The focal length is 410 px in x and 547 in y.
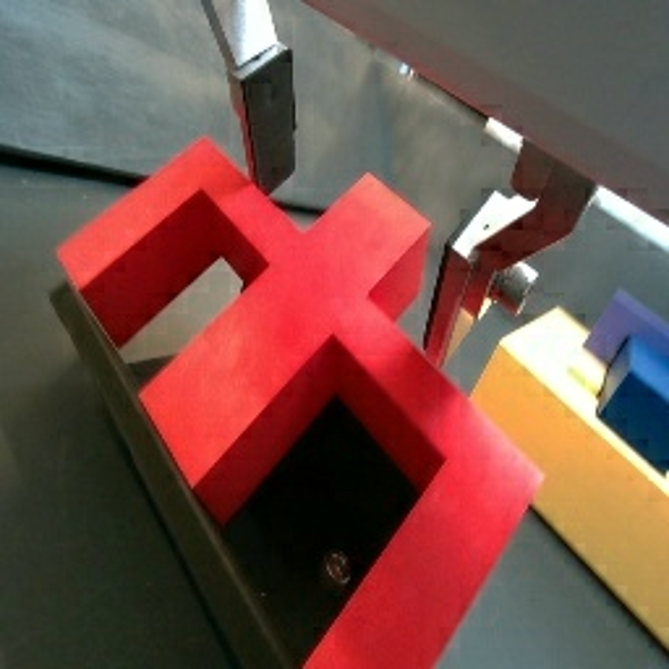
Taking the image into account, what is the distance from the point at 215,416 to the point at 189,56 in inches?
11.90

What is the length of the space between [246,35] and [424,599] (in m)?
0.136

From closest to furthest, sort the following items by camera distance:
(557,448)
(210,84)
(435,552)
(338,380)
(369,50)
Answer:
(435,552)
(338,380)
(557,448)
(210,84)
(369,50)

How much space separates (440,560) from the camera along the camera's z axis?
0.310ft

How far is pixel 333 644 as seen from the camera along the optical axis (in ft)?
0.292

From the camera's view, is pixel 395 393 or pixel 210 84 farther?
pixel 210 84

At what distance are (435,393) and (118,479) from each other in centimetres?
10.4

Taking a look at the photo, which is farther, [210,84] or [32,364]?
[210,84]

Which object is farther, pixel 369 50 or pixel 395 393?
pixel 369 50

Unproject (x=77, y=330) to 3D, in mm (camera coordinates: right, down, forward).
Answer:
(-73, -1, 117)

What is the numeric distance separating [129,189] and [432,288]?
0.326 metres

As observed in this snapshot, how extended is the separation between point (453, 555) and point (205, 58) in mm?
358

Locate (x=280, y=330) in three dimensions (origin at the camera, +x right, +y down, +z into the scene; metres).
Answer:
(-0.014, -0.001, 0.126)

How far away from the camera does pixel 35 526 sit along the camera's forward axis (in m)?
0.113

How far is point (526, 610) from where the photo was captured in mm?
184

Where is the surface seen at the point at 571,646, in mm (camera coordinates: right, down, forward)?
(109, 105, 181)

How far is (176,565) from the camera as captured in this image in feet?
0.409

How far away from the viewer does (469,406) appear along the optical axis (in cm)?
11.2

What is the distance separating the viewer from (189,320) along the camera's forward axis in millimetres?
215

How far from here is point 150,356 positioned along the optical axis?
182mm

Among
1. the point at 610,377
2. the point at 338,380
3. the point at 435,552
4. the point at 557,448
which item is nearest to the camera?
the point at 435,552

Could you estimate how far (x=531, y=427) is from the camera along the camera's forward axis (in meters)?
0.239

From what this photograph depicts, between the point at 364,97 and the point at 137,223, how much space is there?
487mm
